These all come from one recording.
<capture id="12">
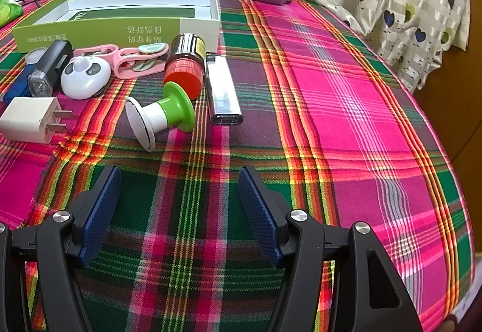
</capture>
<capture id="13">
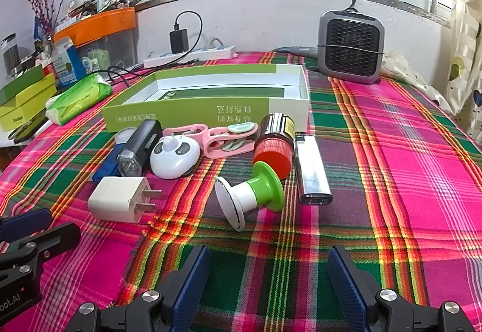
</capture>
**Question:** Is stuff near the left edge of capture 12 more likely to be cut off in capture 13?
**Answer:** no

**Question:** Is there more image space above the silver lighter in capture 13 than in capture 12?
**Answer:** yes

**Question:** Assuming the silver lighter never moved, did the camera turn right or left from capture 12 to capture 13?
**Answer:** left

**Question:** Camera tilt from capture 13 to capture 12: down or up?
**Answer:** down

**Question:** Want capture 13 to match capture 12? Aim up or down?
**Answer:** down

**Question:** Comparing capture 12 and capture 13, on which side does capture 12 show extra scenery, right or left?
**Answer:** right

